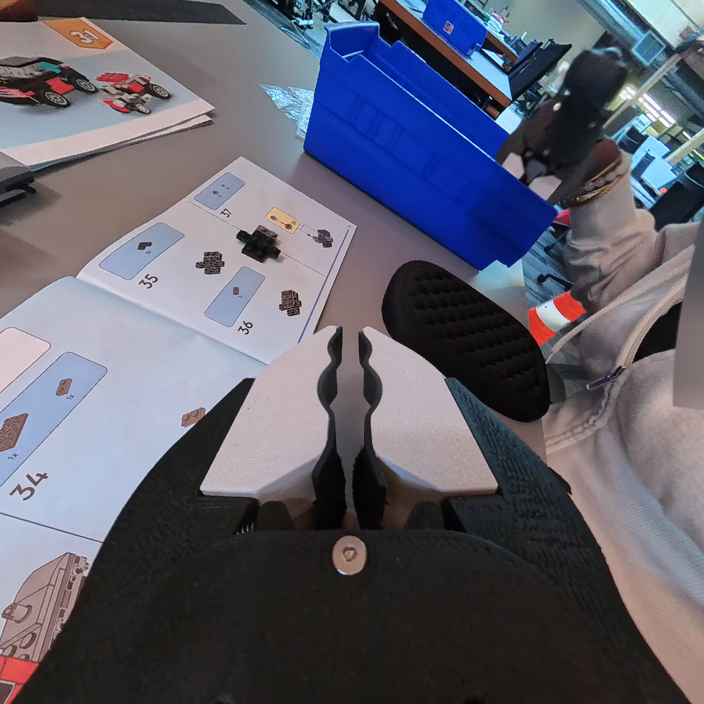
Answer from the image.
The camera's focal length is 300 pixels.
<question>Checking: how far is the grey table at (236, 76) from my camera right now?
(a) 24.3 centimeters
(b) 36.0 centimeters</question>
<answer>b</answer>
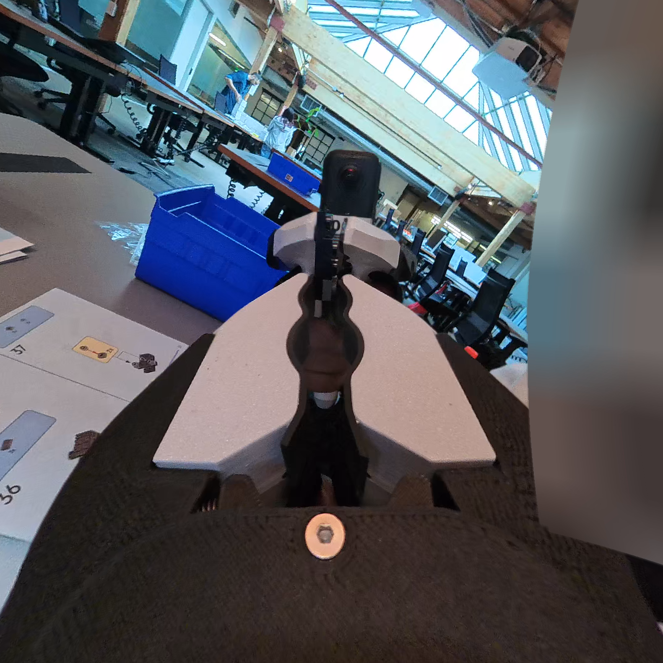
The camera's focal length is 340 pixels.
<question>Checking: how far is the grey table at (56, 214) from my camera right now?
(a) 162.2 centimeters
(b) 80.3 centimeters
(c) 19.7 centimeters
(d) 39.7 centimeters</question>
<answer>d</answer>
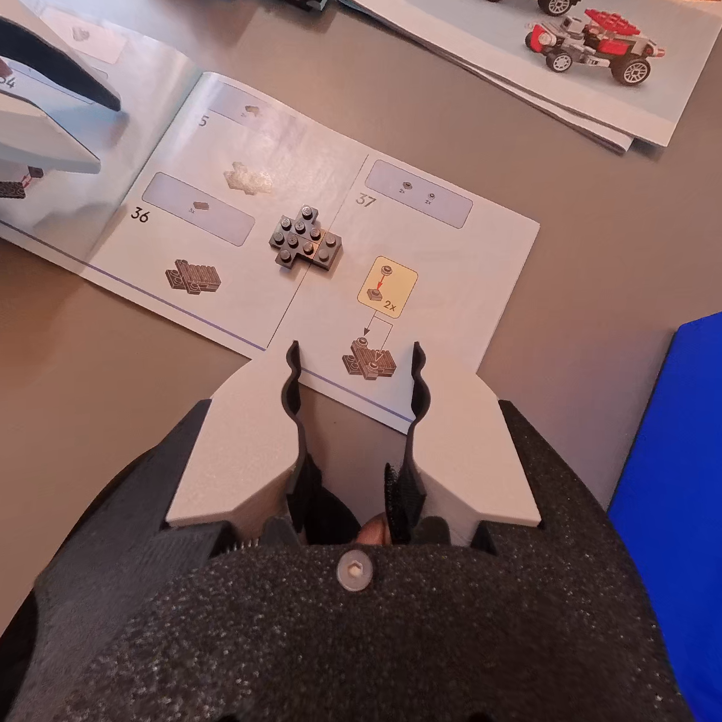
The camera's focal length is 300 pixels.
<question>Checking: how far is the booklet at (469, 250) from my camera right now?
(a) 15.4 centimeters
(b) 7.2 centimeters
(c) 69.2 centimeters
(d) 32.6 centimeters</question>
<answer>a</answer>
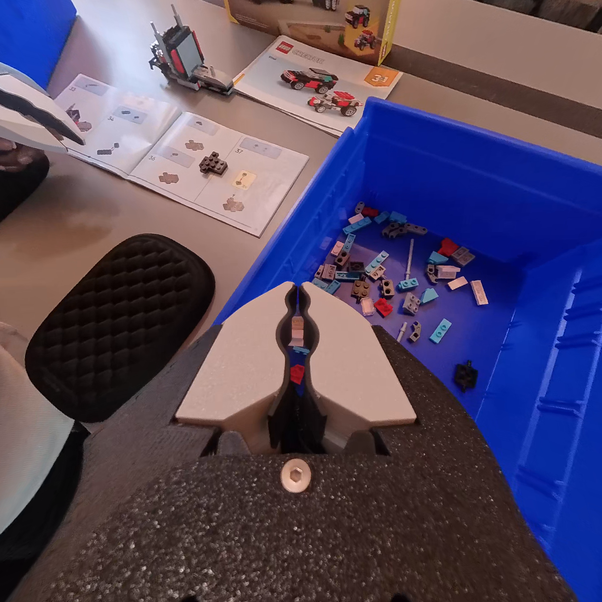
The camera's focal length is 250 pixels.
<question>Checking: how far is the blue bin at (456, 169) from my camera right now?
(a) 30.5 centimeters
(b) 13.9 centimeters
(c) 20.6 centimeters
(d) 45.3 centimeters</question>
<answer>c</answer>
